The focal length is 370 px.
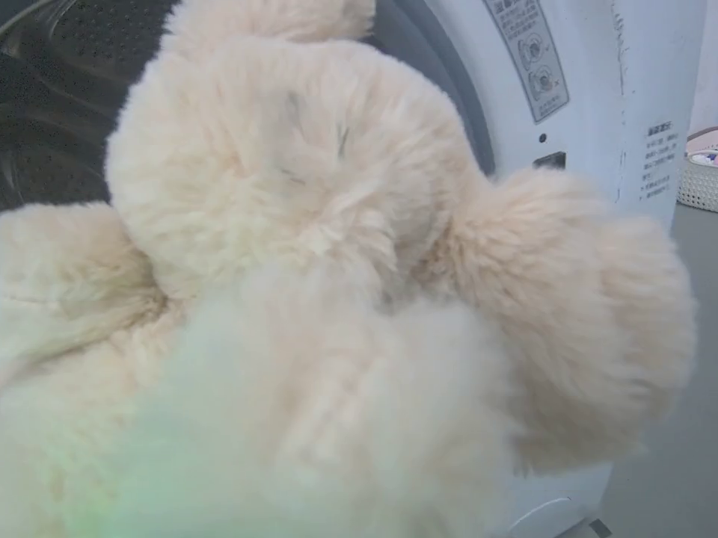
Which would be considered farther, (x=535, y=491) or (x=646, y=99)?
(x=535, y=491)

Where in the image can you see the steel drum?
[34,142]

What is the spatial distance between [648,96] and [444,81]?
0.12 m

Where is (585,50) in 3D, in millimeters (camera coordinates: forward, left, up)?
(190, -119, 115)

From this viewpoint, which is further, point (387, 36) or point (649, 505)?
point (649, 505)

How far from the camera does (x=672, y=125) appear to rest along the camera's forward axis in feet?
0.72

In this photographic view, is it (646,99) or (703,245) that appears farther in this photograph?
(703,245)

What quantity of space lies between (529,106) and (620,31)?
5.2cm

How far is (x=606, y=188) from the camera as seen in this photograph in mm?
229

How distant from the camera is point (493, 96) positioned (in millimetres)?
191

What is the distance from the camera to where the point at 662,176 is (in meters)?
0.23

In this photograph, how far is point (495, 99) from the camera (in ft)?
0.63

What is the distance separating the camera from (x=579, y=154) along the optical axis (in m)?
0.22

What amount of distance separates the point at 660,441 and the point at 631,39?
0.59 meters

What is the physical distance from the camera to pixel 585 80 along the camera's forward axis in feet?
0.66

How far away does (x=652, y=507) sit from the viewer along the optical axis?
0.47 m

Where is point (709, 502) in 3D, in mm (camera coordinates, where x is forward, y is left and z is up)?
(464, -445, -297)

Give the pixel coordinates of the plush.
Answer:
[310,261]

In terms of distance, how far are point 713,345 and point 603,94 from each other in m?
0.71
